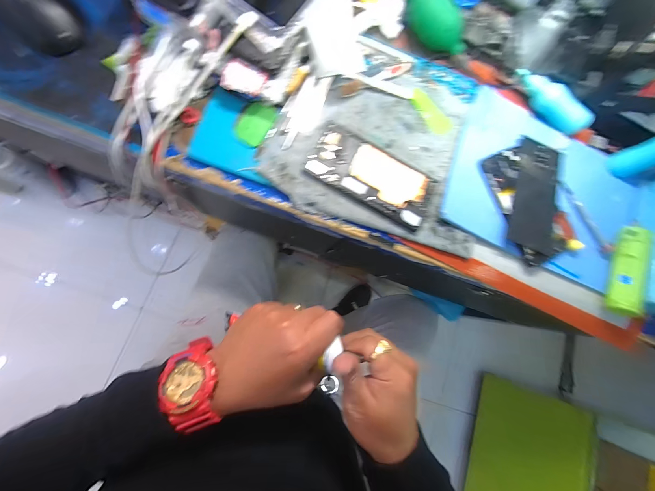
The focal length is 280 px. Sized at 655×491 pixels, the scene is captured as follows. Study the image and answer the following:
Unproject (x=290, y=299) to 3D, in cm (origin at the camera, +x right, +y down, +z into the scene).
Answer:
(-14.7, 21.2, 108.8)

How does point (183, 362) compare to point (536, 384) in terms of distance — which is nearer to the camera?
point (183, 362)

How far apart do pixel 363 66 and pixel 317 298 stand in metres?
0.888

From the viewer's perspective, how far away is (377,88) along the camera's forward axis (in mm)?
376

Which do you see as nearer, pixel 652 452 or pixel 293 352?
pixel 293 352

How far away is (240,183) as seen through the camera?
333 mm

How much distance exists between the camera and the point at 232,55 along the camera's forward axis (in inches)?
12.07

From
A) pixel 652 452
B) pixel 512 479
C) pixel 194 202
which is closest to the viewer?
pixel 194 202

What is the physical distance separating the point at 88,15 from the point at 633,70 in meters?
0.667

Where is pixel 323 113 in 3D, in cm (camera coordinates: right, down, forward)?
(-0.5, -16.9, 35.3)

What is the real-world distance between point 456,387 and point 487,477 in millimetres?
401

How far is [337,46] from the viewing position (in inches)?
13.93

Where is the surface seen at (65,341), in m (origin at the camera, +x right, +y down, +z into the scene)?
(-1.367, 0.501, 1.442)

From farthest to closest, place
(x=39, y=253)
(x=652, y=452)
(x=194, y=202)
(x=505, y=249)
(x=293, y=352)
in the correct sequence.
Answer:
(x=39, y=253), (x=652, y=452), (x=194, y=202), (x=505, y=249), (x=293, y=352)

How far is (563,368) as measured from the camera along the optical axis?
1.261m

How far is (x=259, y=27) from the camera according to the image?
293mm

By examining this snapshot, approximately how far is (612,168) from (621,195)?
0.044 m

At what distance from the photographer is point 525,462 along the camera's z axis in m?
1.077

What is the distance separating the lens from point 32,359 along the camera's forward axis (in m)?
1.357

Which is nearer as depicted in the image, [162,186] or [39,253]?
[162,186]

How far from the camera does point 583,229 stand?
1.284 ft

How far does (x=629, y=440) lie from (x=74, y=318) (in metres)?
2.249

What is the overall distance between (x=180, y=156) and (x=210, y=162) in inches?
1.38
